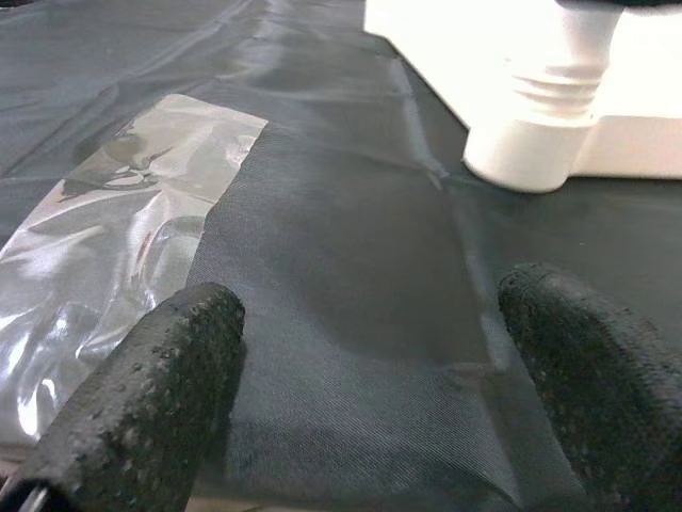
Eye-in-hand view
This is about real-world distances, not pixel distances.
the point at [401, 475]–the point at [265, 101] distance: 247 millimetres.
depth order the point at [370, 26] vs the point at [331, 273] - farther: The point at [370, 26].
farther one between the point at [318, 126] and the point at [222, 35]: The point at [222, 35].
